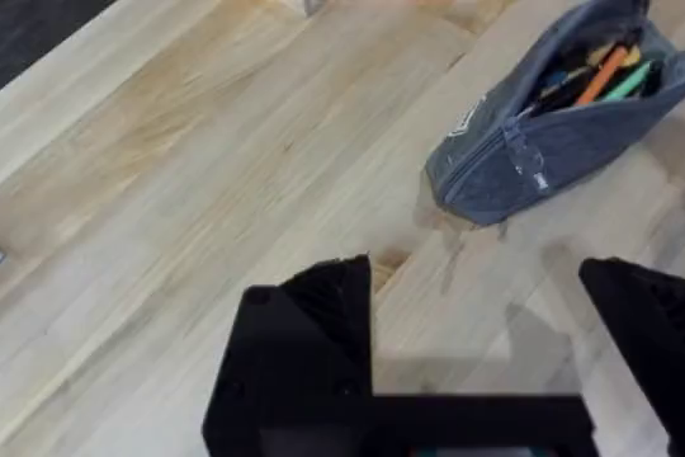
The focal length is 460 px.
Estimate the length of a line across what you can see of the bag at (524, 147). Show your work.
Physical size ≈ 23.7 cm
Edge pixels: (454, 214), (655, 25)
Size in the image = √((655 − 454)² + (214 − 25)²) = 276 px
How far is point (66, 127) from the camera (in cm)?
42.7
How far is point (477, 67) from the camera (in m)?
0.429
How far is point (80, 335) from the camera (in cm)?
36.1
